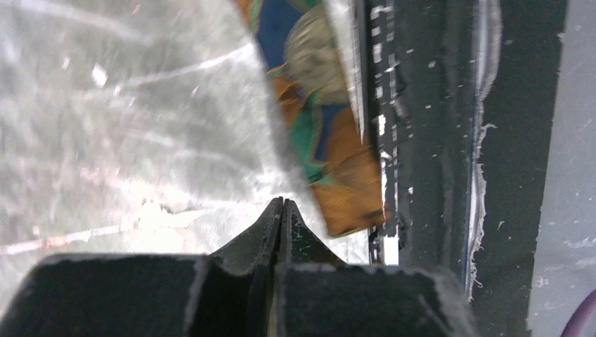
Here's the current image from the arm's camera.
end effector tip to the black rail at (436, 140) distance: 10.7cm.
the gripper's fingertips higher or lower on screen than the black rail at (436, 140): Lower.
